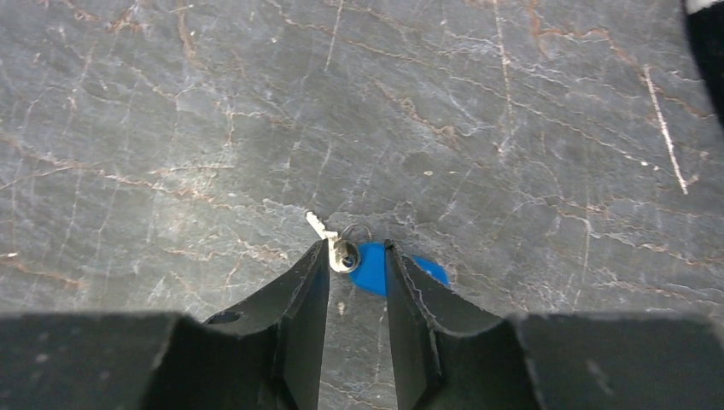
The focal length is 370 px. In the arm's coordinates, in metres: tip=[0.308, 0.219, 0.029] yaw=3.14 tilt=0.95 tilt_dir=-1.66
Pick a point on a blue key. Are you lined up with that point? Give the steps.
Blue key: pixel (368, 275)
Where the gripper would land if it went straight down: (351, 245)
Error right in the image ~ 0.007 m
Error up in the image ~ -0.014 m
Image right, in the arm's axes = (cos(yaw), sin(yaw)) = (cos(3.14), sin(3.14)) = (-1.000, 0.002)
Image up, in the arm's axes = (-sin(yaw), cos(yaw)) = (-0.002, -1.000)
Move = error right * image right + error up * image up = 0.007 * (-1.000, 0.002) + (-0.014) * (-0.002, -1.000) = (-0.007, 0.014) m
Target = tip + move = (0.308, 0.219) + (-0.007, 0.014) = (0.301, 0.233) m
Distance to move = sqrt((-0.007)**2 + 0.014**2) = 0.016 m
Lined up (within 0.02 m)? 0.016 < 0.02, so yes
